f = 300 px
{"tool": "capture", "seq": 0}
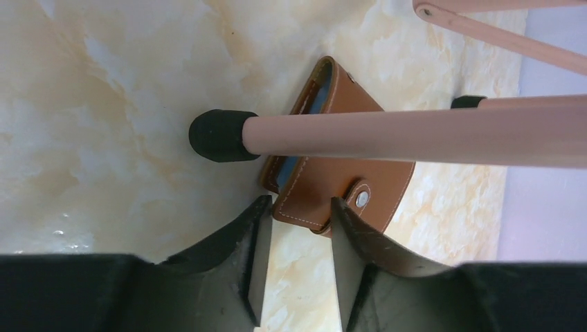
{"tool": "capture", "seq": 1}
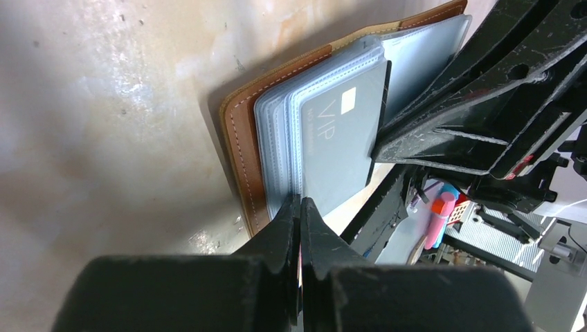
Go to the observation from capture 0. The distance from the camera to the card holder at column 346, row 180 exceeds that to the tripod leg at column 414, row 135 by 82 mm.
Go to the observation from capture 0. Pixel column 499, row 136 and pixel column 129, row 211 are 119 mm apart.
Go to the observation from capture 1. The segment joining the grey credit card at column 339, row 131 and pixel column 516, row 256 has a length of 4754 mm.
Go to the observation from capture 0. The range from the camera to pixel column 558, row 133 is 59 mm.
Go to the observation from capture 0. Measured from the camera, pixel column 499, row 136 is 63 mm away.
